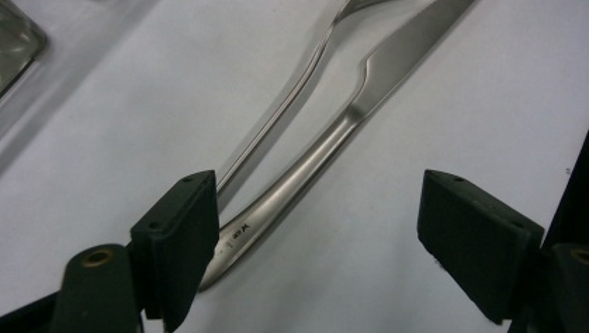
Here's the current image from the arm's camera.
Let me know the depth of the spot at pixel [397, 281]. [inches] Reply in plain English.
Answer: From where the picture was taken, the spot at pixel [397, 281] is about 5.4 in away.
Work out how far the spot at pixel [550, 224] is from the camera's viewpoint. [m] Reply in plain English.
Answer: In this image, the depth of the spot at pixel [550, 224] is roughly 0.150 m.
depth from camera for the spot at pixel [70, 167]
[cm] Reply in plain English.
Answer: In this image, the depth of the spot at pixel [70, 167] is roughly 13.7 cm.
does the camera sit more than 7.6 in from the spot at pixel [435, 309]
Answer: No
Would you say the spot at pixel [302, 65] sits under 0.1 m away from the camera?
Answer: No
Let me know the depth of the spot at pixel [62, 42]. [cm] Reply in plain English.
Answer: The distance between the lens and the spot at pixel [62, 42] is 15.0 cm.
